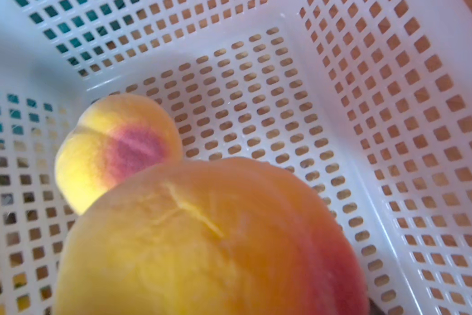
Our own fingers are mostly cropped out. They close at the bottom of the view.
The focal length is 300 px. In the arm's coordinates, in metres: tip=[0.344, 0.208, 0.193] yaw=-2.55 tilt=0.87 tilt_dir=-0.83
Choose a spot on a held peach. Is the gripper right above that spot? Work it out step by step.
Held peach: pixel (206, 275)
Going straight down, the gripper lands at: (216, 302)
Offset right in the picture ≈ 0.004 m
Offset up in the picture ≈ 0.008 m
Picture right, in the arm's axes = (cos(yaw), sin(yaw)) = (cos(-2.55), sin(-2.55)) = (-0.830, -0.558)
Picture up, in the arm's axes = (-sin(yaw), cos(yaw)) = (0.558, -0.830)
Move = offset right × picture right + offset up × picture up = 0.004 × (-0.830, -0.558) + 0.008 × (0.558, -0.830) = (0.001, -0.009) m
Target = tip + move = (0.344, 0.208) + (0.001, -0.009) = (0.345, 0.199) m
Distance to move = √(0.001² + (-0.009)²) = 0.009 m
Lined up (within 0.02 m)? 0.009 < 0.02, so yes
